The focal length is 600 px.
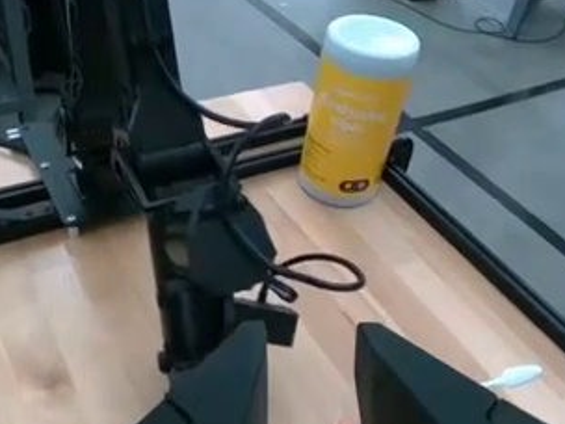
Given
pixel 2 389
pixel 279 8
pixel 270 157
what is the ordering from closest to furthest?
pixel 2 389
pixel 270 157
pixel 279 8

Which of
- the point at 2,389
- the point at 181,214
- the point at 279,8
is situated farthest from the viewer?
the point at 279,8

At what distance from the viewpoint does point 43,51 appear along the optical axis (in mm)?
2188

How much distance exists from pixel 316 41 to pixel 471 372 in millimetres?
2623

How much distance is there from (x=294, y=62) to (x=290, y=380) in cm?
242.4

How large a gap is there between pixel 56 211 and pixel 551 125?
254.8cm

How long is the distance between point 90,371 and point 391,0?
338.8 centimetres

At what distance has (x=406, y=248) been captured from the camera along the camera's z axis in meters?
0.748

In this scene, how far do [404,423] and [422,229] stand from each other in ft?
2.346

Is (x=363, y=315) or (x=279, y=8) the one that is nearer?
(x=363, y=315)

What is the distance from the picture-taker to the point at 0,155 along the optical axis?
767 mm

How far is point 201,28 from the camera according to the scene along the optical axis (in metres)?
2.980

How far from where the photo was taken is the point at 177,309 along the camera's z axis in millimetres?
464

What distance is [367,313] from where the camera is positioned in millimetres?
658

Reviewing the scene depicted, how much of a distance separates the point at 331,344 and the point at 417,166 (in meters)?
1.838

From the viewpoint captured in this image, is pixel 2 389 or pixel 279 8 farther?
pixel 279 8

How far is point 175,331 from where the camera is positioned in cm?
46.8

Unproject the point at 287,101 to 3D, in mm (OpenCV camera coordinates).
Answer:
(6, -171, 950)

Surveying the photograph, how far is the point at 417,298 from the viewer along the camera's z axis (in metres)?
0.686

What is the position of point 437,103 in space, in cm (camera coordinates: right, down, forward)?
(69.1, -48.3, 275.0)

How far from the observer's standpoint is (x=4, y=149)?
778 mm

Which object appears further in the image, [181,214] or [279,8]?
[279,8]

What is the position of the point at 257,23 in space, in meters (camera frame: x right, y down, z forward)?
(-0.130, -0.954, 3.111)
